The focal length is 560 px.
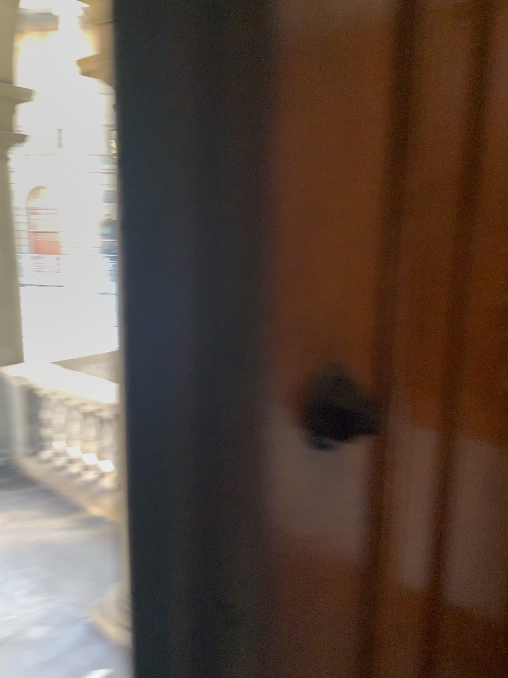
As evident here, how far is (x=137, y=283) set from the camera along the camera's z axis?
0.34 metres

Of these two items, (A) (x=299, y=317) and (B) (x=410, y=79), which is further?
(B) (x=410, y=79)

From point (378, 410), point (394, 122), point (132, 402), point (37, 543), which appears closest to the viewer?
point (132, 402)

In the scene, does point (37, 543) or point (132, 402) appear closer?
point (132, 402)

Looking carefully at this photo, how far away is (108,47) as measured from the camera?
0.99 feet

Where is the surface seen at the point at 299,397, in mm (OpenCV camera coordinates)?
(30, 42, 364)

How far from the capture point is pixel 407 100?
42 cm

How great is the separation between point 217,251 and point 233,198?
3cm

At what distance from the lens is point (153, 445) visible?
0.34 meters

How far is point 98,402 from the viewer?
15.8 feet

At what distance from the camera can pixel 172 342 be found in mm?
325

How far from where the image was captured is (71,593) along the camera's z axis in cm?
356

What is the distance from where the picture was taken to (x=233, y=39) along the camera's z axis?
295 mm

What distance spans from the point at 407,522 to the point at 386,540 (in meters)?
0.13

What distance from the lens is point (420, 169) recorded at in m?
0.47

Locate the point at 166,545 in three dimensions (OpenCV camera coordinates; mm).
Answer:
(-53, 132, 348)

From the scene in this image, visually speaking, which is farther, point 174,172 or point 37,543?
point 37,543

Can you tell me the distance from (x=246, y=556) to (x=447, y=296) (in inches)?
14.0

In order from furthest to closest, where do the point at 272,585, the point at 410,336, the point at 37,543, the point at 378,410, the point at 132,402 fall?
the point at 37,543
the point at 410,336
the point at 378,410
the point at 272,585
the point at 132,402

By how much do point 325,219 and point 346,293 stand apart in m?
0.06

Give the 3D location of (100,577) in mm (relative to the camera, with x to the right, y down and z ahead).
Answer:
(-1007, 1622, 3723)

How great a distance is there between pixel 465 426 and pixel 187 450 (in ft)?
1.59

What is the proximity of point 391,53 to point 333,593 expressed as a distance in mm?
409
